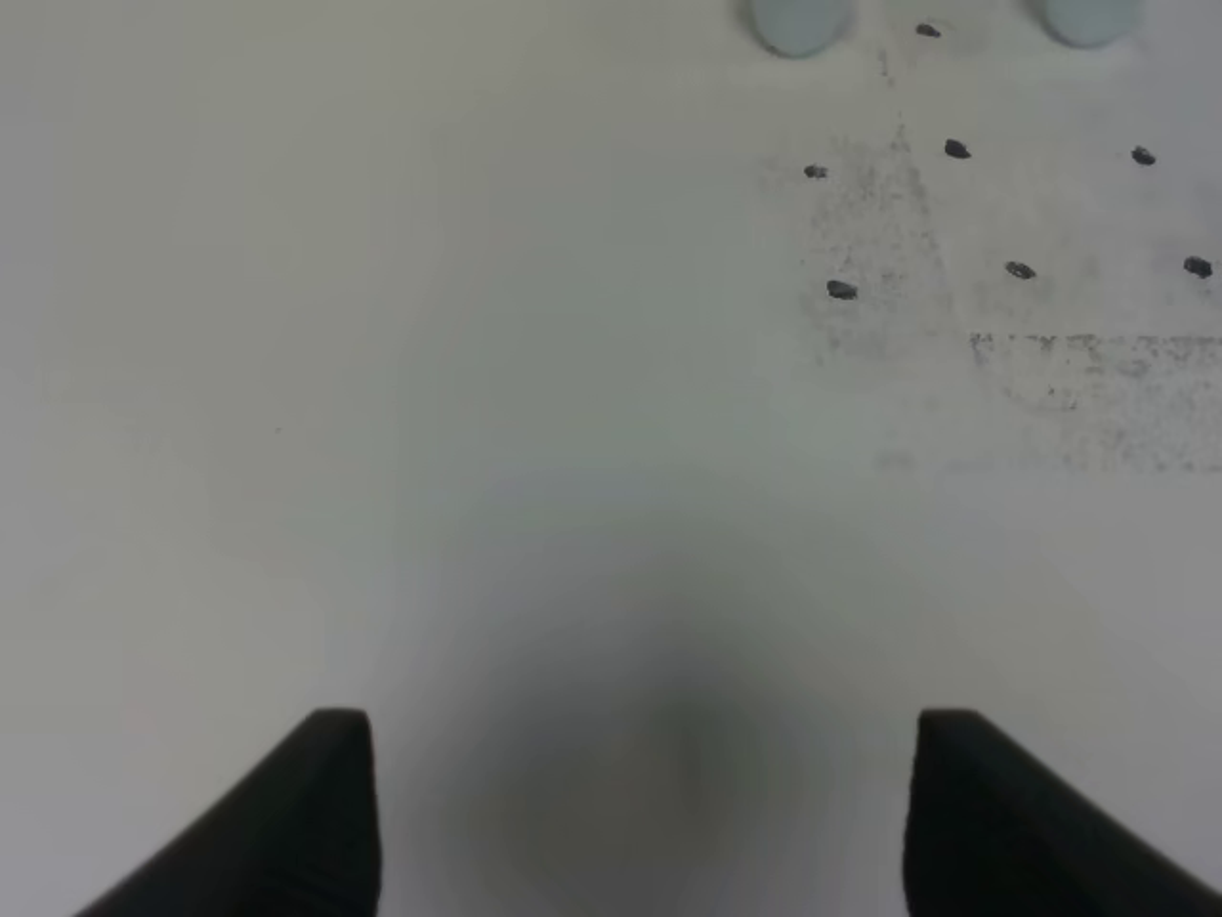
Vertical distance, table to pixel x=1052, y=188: 0 mm.
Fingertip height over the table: 217 mm.
